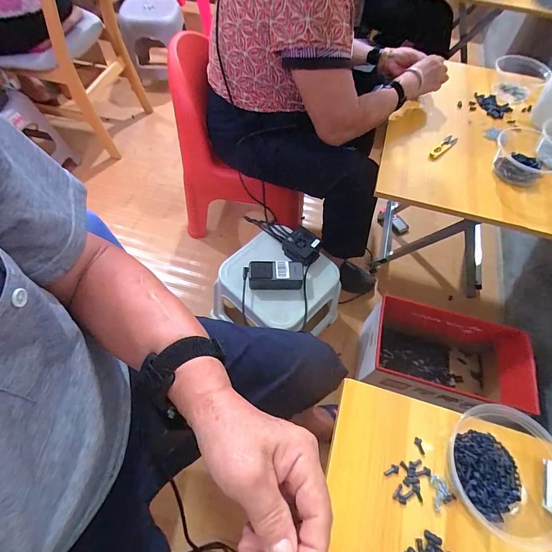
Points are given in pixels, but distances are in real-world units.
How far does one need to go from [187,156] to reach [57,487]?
100.3 cm

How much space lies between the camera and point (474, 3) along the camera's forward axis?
137.7cm

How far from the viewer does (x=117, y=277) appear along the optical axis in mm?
311

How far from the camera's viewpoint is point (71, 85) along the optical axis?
1268mm

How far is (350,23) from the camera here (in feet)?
2.122

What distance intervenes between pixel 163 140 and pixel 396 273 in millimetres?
1239

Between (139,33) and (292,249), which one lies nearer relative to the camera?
(292,249)

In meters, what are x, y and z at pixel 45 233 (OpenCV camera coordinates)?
(-0.183, -0.034, 0.255)

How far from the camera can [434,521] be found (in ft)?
1.233

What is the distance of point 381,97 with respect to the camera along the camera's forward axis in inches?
28.49

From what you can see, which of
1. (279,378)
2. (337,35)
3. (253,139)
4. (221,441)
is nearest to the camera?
(221,441)

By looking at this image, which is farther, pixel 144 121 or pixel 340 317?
pixel 144 121

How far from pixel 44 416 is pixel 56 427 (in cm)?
1.4

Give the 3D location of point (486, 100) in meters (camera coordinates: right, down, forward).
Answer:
(0.551, -0.461, 0.843)

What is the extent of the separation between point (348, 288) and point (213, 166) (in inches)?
23.61

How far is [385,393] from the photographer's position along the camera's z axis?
0.447 metres

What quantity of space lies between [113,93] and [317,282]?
75.25 inches

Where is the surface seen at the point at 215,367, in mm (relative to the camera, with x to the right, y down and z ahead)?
(-52, 78, 273)

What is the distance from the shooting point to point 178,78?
916mm

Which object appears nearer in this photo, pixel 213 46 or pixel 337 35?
pixel 337 35

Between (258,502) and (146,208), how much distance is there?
131.8 cm

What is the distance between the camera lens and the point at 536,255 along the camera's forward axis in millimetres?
1019

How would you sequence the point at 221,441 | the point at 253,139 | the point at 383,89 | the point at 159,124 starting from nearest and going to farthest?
the point at 221,441 → the point at 383,89 → the point at 253,139 → the point at 159,124
